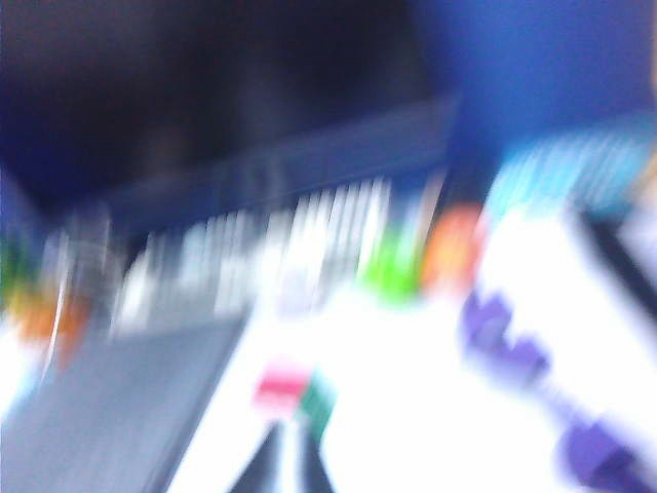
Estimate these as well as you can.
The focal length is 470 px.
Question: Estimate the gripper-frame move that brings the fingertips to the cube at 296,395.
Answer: 2.9 cm left, 24.4 cm down, 21.6 cm forward

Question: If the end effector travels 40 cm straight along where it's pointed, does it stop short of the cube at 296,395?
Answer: Nope

